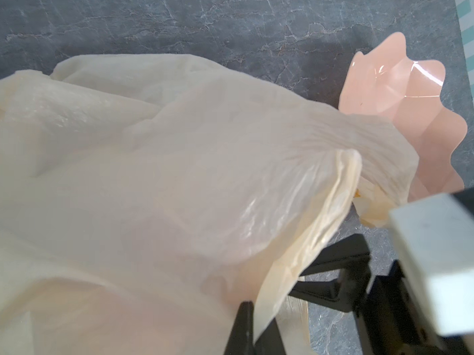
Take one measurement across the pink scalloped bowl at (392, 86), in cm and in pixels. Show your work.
Actual span ≈ 23.9 cm
Opposite edges: (366, 54), (462, 181)
Span in pixels = sqrt((462 - 366)^2 + (181 - 54)^2) = 159 px
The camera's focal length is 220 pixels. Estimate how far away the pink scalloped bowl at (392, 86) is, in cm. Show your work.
Depth = focal length * actual span / span in pixels = 220 * 23.9 / 159 = 33.1 cm
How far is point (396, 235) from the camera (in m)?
0.085
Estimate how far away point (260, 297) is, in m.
0.088
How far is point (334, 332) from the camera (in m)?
0.317
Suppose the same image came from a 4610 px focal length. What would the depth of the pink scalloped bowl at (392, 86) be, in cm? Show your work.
Depth = focal length * actual span / span in pixels = 4610 * 23.9 / 159 = 692.9 cm
